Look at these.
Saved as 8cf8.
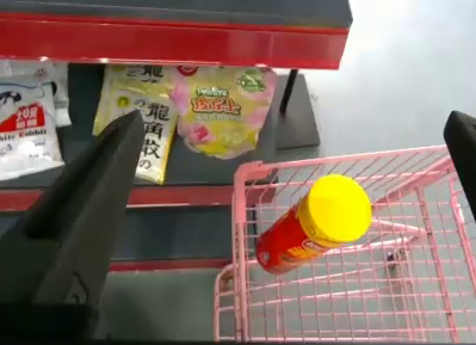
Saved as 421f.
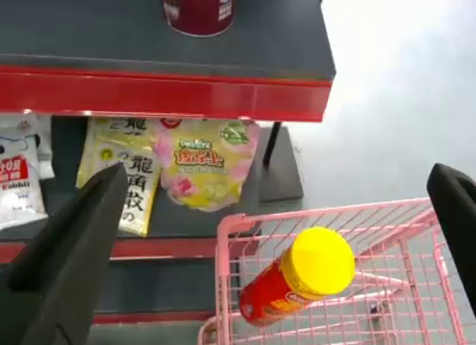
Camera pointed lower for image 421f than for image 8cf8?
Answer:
no
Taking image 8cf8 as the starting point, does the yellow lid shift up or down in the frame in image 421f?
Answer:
down
